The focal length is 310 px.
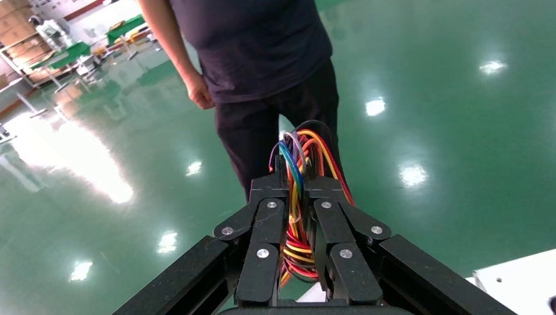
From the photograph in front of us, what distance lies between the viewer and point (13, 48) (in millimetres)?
5846

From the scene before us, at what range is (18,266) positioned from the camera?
2.045 meters

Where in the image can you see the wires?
(302, 151)

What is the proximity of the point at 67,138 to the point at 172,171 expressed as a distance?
2.376 m

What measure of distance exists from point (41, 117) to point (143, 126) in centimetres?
322.8

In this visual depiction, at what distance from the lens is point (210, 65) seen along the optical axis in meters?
0.879

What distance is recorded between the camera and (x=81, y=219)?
221.2 cm

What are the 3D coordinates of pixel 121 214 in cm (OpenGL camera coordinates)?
(-108.3, -39.1, -207.9)

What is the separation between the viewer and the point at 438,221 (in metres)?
1.269

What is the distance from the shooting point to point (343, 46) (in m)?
2.948

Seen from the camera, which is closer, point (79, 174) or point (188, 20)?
point (188, 20)

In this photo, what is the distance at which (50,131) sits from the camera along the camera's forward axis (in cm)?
425.0

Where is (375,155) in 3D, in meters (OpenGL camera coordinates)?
(0.533, 0.013, -1.689)

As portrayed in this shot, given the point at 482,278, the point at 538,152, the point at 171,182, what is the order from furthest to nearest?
the point at 171,182
the point at 538,152
the point at 482,278

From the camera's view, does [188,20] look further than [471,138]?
No

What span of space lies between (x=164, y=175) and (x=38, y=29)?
5.913 metres

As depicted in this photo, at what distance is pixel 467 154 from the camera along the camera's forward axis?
4.843 ft

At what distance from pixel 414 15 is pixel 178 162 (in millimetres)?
2530
